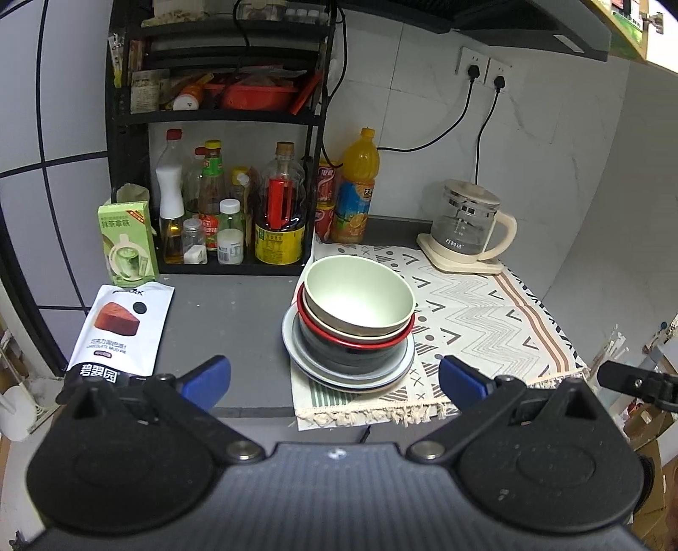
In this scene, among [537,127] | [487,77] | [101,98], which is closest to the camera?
[101,98]

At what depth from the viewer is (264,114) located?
0.472 m

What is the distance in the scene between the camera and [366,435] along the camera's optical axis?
0.532 metres

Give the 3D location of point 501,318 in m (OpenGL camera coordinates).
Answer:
(0.373, -0.080, -0.636)

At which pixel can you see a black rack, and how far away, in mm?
(220, 116), 462 mm

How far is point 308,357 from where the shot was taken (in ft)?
1.388

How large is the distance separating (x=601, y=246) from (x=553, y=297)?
357mm

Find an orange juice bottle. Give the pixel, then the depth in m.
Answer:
(358, 186), 0.692 m

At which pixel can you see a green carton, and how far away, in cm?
(126, 241), 48.1 cm

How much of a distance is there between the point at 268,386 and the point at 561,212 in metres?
1.191

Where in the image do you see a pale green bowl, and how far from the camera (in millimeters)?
(359, 302), 488 millimeters

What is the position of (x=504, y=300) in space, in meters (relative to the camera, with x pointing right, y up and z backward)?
(0.417, -0.044, -0.698)

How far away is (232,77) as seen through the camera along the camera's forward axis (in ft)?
1.576

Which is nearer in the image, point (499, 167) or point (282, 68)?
point (282, 68)

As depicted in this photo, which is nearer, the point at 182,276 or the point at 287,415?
the point at 287,415

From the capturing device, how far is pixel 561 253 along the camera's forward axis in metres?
1.115

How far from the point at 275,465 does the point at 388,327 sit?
1.084 feet

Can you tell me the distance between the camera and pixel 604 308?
927 mm

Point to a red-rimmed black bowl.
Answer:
(352,354)

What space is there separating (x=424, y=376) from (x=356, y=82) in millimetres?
638

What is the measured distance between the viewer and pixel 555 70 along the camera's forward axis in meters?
0.617

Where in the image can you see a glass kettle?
(470, 224)

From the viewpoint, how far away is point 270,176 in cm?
54.2
